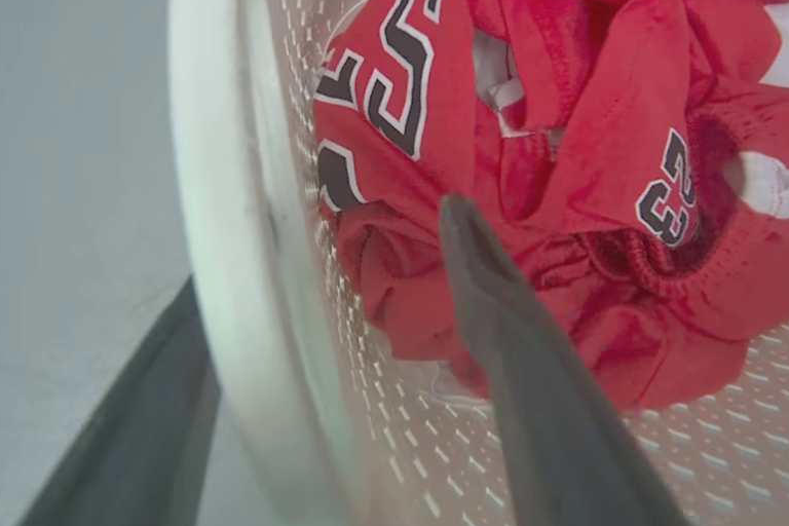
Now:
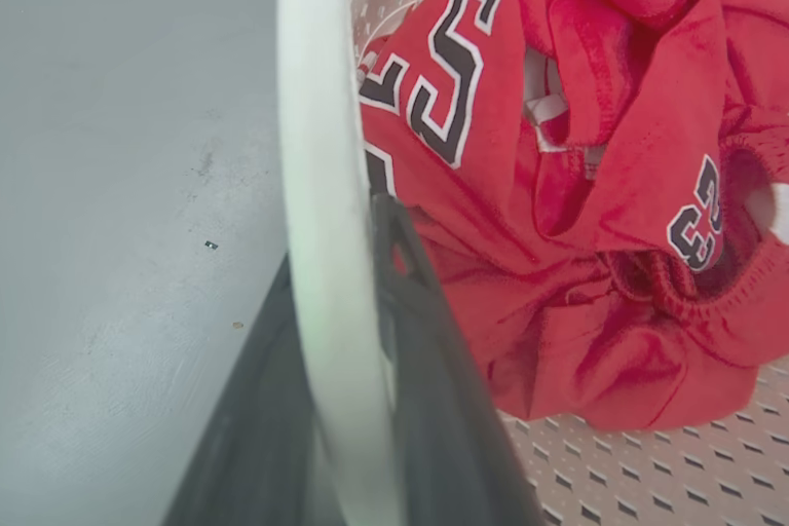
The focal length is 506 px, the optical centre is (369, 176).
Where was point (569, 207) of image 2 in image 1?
[534, 190]
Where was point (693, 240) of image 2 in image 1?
[665, 216]
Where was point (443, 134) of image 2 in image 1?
[400, 126]
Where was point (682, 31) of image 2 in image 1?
[638, 5]
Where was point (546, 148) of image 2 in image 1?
[508, 133]
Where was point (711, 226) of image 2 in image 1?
[683, 200]
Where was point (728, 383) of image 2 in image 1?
[716, 356]
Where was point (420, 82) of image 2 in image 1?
[375, 76]
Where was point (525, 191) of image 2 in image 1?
[490, 178]
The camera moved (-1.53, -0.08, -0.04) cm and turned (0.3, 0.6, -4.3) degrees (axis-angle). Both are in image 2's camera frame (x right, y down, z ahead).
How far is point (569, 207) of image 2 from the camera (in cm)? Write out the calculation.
Match in image 1: (534, 190)
Lens distortion: small
Corrected for the turn = (534, 190) rotated by (-0.3, -0.6, 4.3) degrees = (527, 205)
Disparity in x = 527 - 569 = -42 px
Pixels from centre = 527 - 369 = 158 px
Depth = (focal length * move right - pixels from centre * move ahead) / disparity = (506 * (-1.53) - 158 * (-0.04)) / (-42) = (-774.18 - (-6.32)) / (-42) = -767.86 / (-42) = 18.3 cm
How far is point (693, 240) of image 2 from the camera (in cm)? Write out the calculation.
Match in image 1: (665, 216)
Lens distortion: small
Corrected for the turn = (665, 216) rotated by (-0.3, -0.6, 4.3) degrees = (654, 240)
Disparity in x = 654 - 693 = -39 px
Pixels from centre = 654 - 369 = 285 px
Depth = (focal length * move right - pixels from centre * move ahead) / disparity = (506 * (-1.53) - 285 * (-0.04)) / (-39) = (-774.18 - (-11.4)) / (-39) = -762.78 / (-39) = 19.6 cm
